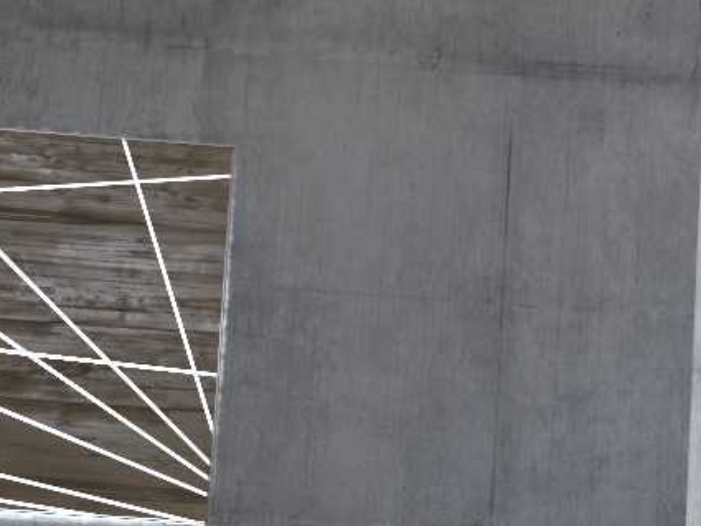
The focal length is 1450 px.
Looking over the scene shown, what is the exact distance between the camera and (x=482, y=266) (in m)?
5.88

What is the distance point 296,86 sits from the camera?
19.7 ft

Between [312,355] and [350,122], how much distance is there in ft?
3.16

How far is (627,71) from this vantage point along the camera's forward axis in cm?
608

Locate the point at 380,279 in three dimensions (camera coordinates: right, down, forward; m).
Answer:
(0.12, 0.07, 5.85)

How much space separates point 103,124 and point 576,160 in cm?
192

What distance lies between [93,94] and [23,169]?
16.3 inches

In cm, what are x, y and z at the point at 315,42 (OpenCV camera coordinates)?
(-14, -89, 604)

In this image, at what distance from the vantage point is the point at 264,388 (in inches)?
226

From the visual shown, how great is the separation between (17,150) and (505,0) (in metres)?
2.08

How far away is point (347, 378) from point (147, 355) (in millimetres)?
797

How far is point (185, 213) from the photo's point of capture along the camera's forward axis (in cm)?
583

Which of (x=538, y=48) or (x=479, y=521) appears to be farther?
(x=538, y=48)

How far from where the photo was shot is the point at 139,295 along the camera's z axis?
576cm

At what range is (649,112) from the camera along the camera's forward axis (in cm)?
605

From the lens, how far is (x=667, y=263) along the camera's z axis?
19.4ft

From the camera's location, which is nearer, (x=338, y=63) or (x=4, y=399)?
(x=4, y=399)

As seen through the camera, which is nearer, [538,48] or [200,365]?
[200,365]

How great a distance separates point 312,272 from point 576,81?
4.40 feet

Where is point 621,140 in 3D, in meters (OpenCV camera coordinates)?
(1.10, -0.49, 6.02)

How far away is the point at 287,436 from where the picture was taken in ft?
18.7
